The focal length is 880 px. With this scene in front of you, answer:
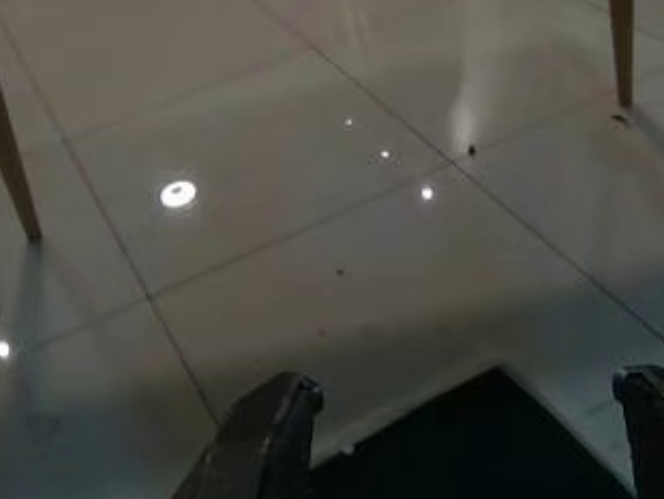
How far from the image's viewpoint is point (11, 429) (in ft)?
3.867

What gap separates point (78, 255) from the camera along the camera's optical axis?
143.9 cm

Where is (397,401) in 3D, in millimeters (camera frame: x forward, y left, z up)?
(1113, -85, -195)

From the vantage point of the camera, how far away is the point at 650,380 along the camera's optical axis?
11.1 cm

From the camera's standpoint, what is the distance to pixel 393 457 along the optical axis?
1.047 m

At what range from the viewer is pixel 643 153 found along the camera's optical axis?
1.438 meters

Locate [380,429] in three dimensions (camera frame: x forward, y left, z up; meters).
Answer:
(1.083, -0.062, -0.224)

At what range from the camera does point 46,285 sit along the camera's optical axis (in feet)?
4.571

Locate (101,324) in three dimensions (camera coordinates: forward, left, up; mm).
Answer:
(1310, 331, -110)

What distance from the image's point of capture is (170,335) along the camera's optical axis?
127.2 centimetres

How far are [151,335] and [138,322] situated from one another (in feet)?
0.122

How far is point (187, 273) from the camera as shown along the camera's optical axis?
1369 millimetres

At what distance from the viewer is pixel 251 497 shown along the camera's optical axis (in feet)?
0.260

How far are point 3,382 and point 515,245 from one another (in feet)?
2.477
